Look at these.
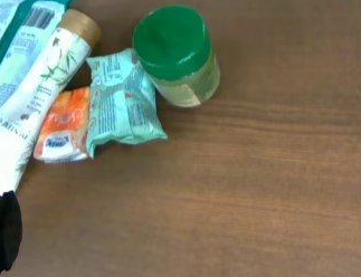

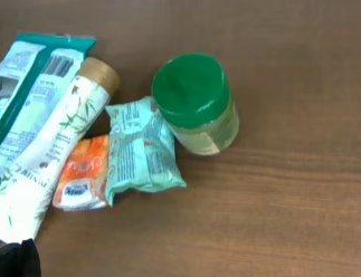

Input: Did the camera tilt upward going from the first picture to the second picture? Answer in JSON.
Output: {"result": "yes"}
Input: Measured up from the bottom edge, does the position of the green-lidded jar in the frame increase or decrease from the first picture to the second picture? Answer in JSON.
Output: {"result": "decrease"}
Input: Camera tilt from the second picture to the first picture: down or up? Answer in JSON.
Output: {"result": "down"}
